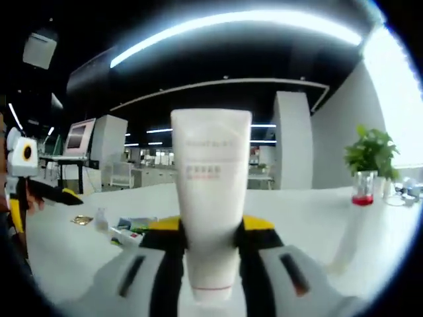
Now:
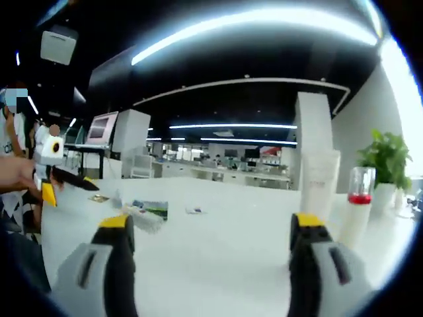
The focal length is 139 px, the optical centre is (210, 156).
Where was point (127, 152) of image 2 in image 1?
[105, 160]
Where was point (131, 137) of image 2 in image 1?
[109, 143]
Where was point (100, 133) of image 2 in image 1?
[78, 140]
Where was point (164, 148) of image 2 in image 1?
[142, 154]
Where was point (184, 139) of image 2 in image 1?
[162, 143]
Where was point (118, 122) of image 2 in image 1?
[96, 129]
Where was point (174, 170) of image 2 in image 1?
[153, 176]
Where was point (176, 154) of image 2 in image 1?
[154, 159]
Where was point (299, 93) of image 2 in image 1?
[277, 92]
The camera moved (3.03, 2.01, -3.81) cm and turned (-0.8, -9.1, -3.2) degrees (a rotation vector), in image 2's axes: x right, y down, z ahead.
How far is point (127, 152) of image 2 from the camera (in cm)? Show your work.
In image 1: (105, 160)
Lens distortion: too large to triangulate
Depth by eye ~ 421.2 cm
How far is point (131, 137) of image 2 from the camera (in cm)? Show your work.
In image 1: (109, 143)
Lens distortion: too large to triangulate
Depth by eye ~ 437.6 cm
